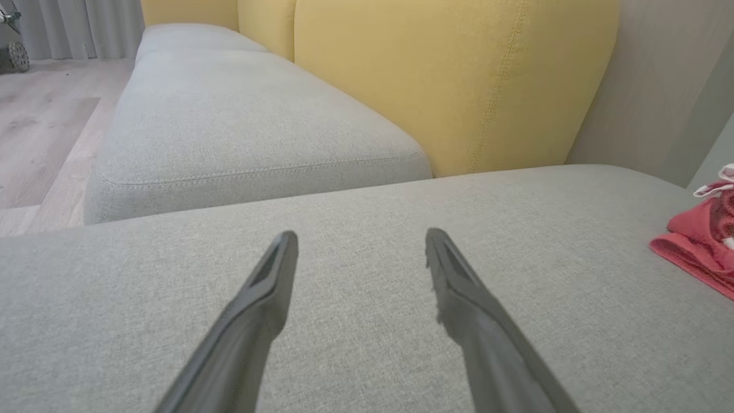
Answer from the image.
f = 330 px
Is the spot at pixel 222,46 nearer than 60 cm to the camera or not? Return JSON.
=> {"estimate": false}
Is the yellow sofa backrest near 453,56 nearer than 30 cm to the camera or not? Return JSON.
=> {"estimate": false}
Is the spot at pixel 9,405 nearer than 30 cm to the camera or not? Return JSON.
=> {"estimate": true}
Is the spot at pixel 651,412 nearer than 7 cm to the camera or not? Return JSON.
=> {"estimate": false}
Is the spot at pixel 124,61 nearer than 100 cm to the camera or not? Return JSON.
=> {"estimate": false}
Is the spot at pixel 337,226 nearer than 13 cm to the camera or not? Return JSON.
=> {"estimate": false}
